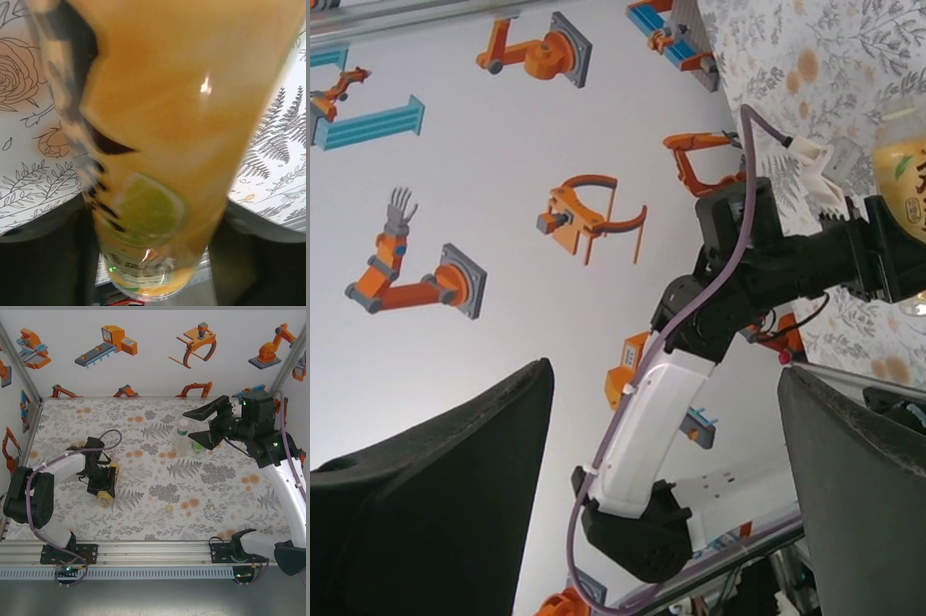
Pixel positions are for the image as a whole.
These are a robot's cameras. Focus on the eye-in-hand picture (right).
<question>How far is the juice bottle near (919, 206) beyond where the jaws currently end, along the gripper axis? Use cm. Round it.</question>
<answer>30cm</answer>
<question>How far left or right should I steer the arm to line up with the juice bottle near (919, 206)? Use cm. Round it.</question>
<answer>right: 23cm</answer>
